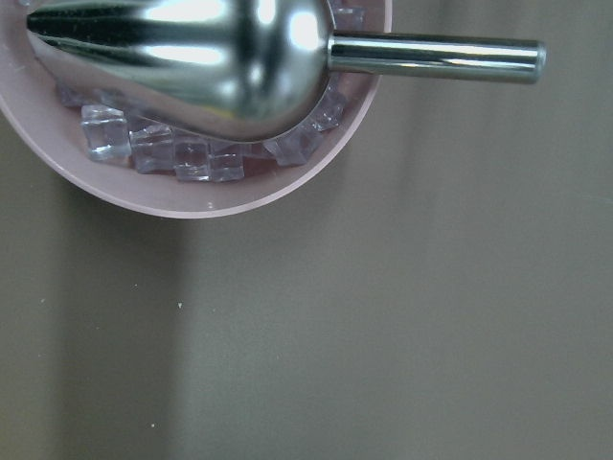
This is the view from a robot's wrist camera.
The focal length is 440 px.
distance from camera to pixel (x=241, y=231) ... 33 cm
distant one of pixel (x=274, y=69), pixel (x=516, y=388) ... Pixel (x=516, y=388)
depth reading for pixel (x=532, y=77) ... 20 cm
